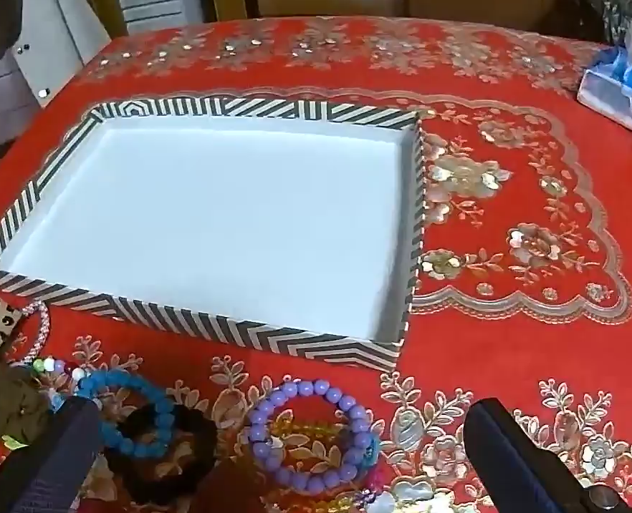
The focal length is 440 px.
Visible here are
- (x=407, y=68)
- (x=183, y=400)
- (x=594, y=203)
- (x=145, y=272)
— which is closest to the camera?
(x=183, y=400)

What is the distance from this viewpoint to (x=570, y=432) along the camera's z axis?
0.729ft

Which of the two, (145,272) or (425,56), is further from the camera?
(425,56)

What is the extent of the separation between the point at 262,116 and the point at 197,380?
0.251m

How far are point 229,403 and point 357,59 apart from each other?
1.449ft

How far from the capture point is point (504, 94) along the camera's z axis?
46.2 centimetres

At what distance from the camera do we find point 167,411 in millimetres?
232

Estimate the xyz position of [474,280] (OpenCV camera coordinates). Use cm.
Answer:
(11.1, 1.6, 29.7)

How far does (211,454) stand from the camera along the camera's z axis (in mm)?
217

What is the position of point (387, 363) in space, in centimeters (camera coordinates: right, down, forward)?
(4.1, 6.0, 24.2)

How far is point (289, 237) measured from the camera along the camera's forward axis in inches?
12.67

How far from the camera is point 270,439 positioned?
0.750 feet

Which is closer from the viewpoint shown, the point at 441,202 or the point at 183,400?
the point at 183,400

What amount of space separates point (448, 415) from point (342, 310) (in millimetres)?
94

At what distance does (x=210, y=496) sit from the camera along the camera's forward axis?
0.661ft

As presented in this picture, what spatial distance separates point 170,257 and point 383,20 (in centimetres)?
51.8

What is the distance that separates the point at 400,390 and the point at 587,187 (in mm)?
276

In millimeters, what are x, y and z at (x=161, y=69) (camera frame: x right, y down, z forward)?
(-202, -255, 532)

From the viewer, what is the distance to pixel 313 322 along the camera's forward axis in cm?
27.6

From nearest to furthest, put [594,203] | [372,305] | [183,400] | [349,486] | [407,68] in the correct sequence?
[349,486] → [183,400] → [372,305] → [594,203] → [407,68]

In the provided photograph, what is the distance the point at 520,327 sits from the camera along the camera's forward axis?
10.70 inches

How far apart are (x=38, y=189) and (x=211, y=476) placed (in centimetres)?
29.9

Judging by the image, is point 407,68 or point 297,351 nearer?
point 297,351
